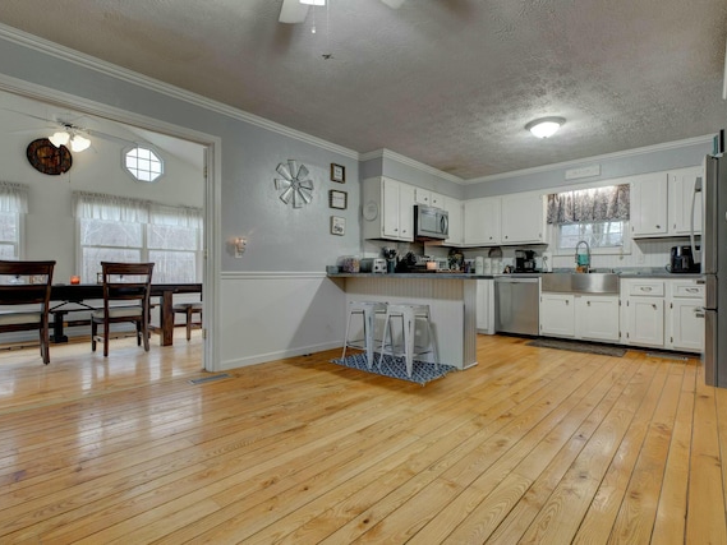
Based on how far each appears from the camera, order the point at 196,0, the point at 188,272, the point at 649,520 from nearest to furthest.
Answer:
the point at 649,520 < the point at 196,0 < the point at 188,272

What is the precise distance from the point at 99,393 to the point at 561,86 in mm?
4355

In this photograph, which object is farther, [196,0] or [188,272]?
[188,272]

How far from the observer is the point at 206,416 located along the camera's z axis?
2.40 m

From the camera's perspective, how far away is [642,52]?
2.68 m

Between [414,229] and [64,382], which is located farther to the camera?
[414,229]

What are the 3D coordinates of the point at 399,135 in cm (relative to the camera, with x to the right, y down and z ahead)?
(40, -153, 430)

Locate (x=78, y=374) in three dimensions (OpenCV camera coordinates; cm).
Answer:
(-253, 90, 334)

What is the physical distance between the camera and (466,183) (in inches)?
251

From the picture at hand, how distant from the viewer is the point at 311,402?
2.66 metres

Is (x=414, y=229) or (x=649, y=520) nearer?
(x=649, y=520)

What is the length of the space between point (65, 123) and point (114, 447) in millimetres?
4878

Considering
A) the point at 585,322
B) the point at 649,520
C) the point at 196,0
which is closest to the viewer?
the point at 649,520

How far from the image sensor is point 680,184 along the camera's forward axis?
14.8ft

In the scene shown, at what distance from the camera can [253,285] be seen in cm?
375

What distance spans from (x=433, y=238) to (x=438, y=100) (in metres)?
2.43

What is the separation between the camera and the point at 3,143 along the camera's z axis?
4.82 metres

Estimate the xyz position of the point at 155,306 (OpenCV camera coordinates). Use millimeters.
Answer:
(-3042, 502, 5524)

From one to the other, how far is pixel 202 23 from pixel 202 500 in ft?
8.55

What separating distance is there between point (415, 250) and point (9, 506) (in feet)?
16.9

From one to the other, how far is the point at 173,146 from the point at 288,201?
3392 millimetres

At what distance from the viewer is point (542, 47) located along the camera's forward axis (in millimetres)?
2615

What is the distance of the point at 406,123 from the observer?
3933 mm
